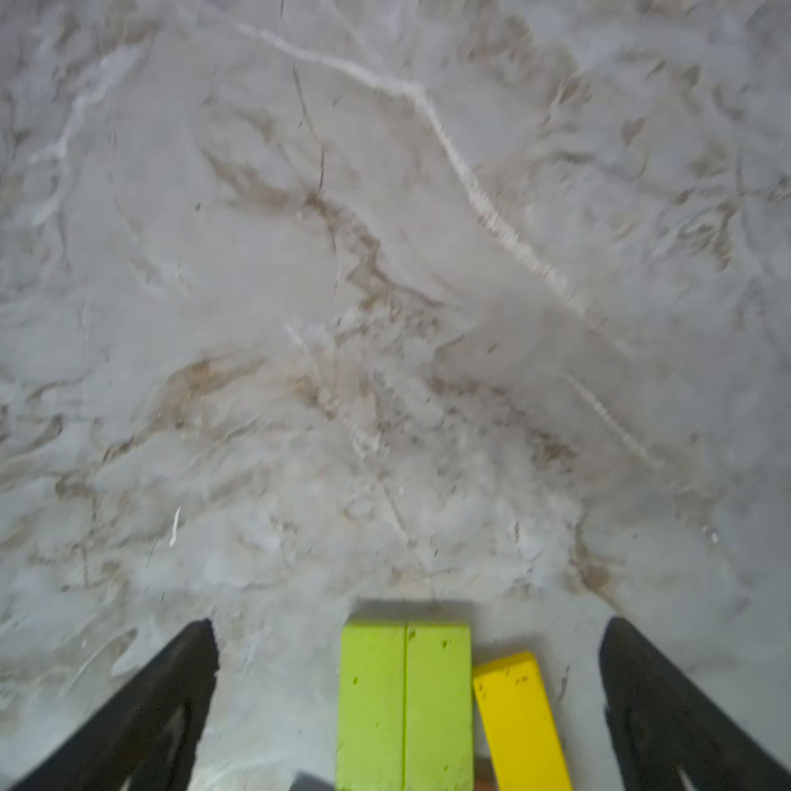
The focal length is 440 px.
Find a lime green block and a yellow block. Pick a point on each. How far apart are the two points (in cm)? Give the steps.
Lime green block: at (438, 644), depth ≈ 20.3 cm
Yellow block: at (530, 732), depth ≈ 19.3 cm
Gap across the image ≈ 5.0 cm
Depth gap = 20.3 - 19.3 = 1.0 cm
Total distance = sqrt(gap across the image^2 + depth gap^2) = sqrt(5.0^2 + 1.0^2) = 5.1 cm
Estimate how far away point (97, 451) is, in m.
0.24
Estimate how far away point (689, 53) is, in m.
0.29
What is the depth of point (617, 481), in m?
0.23
